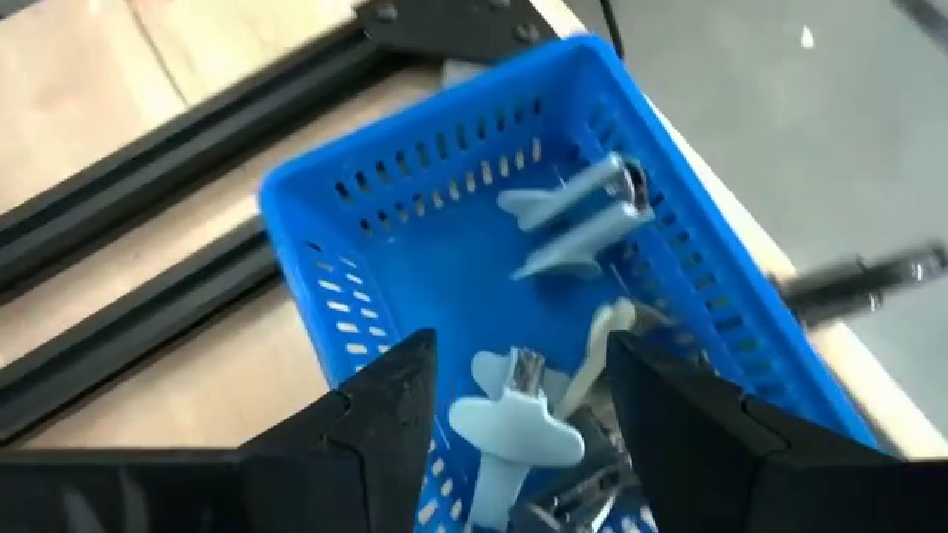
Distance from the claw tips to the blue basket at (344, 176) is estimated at 0.081m.
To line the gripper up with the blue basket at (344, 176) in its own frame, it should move 0.052m to the left and 0.032m up.
